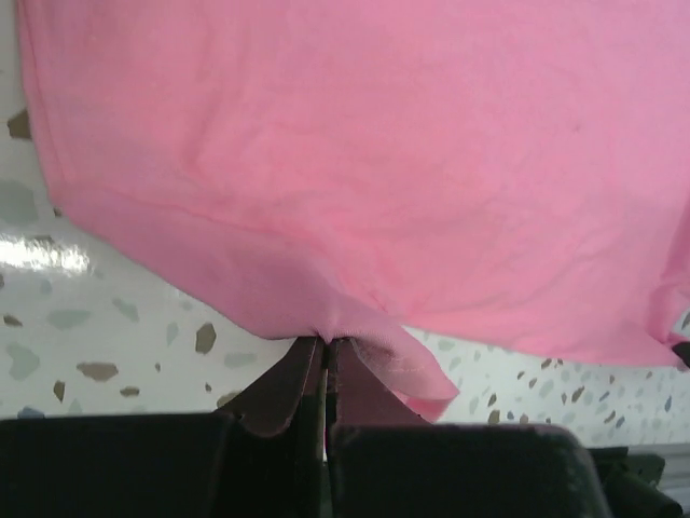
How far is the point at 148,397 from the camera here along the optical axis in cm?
25.8

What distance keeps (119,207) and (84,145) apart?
0.035 m

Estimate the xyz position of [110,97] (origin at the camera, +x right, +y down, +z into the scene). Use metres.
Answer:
(-0.126, -0.086, 0.217)

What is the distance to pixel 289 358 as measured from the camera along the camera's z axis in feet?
0.352

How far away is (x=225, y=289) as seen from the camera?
0.842ft

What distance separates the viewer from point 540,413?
41.5cm

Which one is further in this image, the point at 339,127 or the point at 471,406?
the point at 471,406

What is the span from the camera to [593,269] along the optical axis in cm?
40.0

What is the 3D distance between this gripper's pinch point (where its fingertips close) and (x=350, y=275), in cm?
14.8

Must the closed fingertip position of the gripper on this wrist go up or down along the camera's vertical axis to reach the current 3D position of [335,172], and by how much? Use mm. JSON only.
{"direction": "up", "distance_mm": 84}

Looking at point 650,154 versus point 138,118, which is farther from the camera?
point 650,154

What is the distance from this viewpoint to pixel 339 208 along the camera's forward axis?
0.281 metres

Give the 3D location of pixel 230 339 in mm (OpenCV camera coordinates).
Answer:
(-79, 49, 270)

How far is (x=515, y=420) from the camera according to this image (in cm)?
3.4

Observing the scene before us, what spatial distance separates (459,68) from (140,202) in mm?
229

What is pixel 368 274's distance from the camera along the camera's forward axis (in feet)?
0.987

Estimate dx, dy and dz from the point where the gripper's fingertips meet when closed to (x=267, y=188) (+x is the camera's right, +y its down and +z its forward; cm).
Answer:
(-4.4, -7.0, 11.1)

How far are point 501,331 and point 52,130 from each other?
1.142 feet

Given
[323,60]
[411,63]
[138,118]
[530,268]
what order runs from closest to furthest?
[138,118]
[323,60]
[411,63]
[530,268]

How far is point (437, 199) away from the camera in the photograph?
0.311m

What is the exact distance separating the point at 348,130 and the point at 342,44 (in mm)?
51

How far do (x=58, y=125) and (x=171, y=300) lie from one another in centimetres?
10.8

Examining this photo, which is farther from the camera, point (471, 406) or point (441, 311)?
point (471, 406)

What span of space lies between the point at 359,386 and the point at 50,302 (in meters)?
0.215

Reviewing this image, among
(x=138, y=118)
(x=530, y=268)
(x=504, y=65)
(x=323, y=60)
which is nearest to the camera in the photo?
(x=138, y=118)

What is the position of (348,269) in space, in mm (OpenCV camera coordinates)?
(-2, 5, 293)

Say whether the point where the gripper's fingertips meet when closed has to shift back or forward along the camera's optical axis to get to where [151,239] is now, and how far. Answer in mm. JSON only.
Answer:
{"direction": "forward", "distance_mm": 88}
